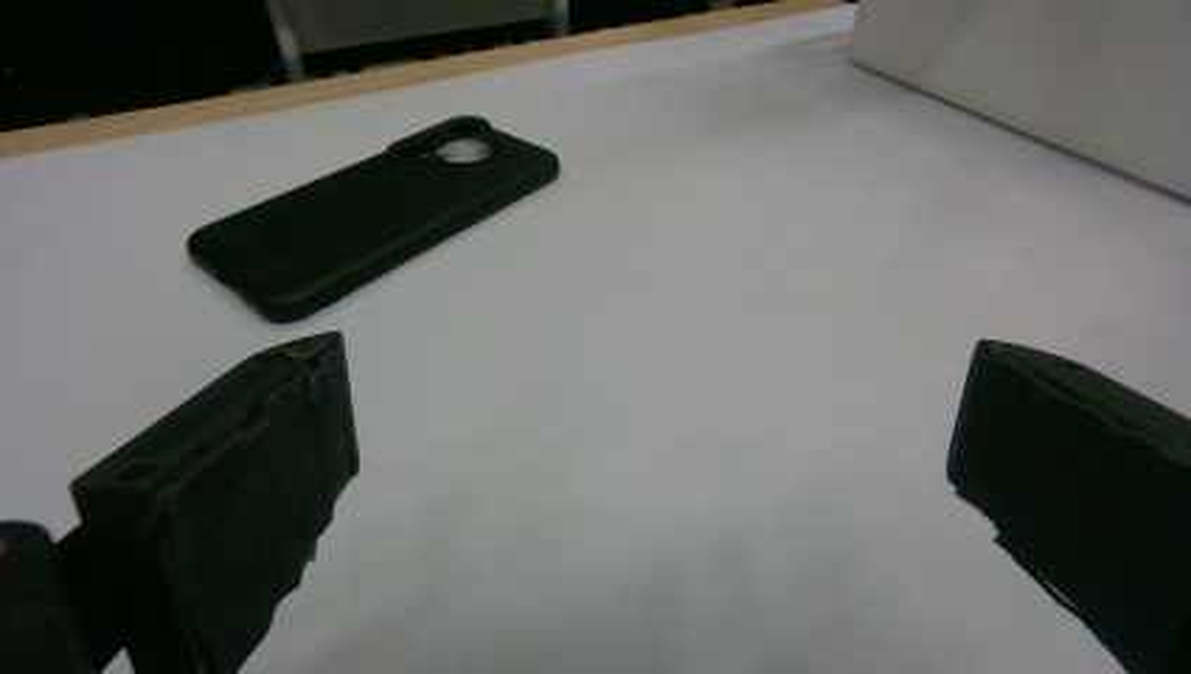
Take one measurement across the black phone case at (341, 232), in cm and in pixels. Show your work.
Actual size ~ 16.2 cm
Opposite edges: (228, 283), (539, 146)
Size in the image = sqrt((539 - 228)**2 + (283 - 146)**2) = 340 px
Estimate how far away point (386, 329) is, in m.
0.230
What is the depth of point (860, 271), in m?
0.267
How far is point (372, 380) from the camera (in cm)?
21.1
